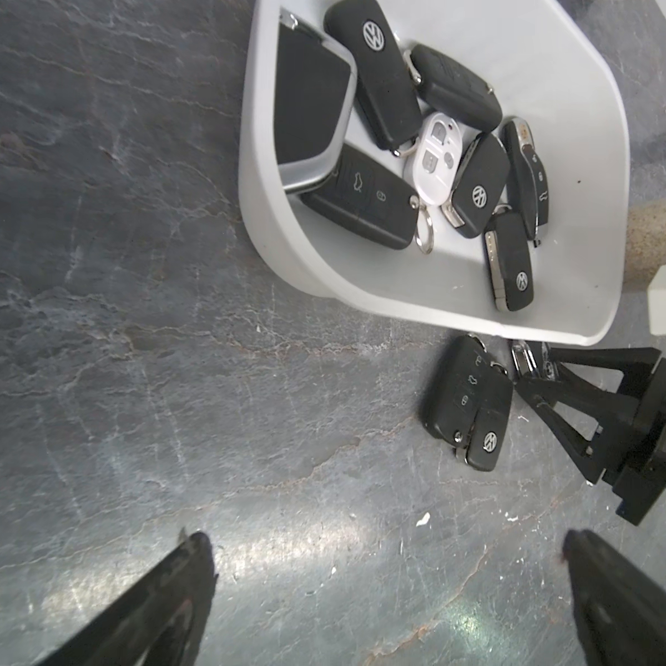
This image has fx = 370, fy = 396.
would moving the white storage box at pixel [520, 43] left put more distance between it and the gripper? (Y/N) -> N
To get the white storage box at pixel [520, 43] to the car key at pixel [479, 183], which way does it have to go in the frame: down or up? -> down
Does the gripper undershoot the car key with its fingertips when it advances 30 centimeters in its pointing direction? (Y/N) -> N
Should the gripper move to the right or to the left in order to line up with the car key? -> right
